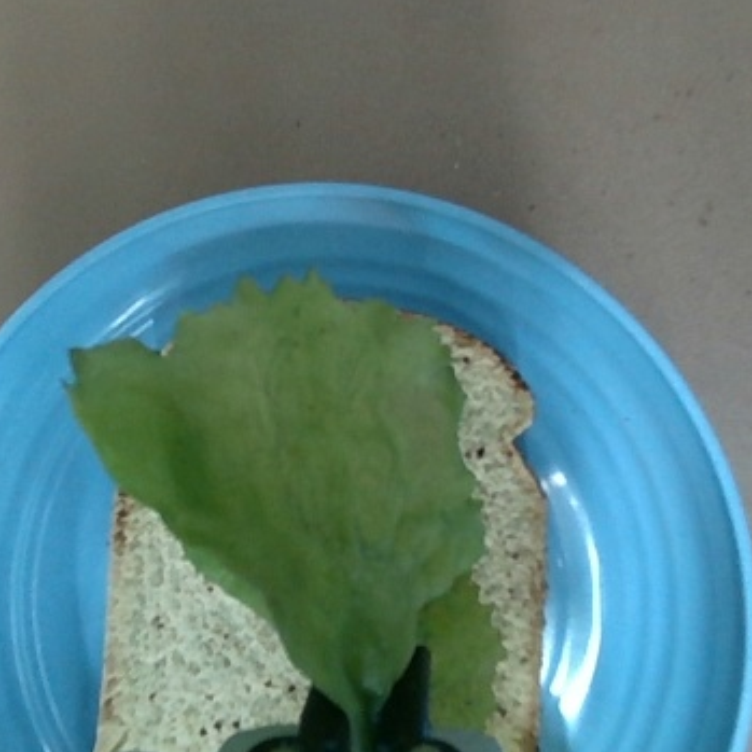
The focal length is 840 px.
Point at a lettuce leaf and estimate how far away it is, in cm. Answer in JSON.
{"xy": [287, 436], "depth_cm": 14.3}
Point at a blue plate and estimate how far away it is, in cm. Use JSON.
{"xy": [1, 585], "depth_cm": 19.9}
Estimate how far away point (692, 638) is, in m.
0.190
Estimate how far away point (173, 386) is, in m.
0.146
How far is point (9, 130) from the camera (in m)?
0.223
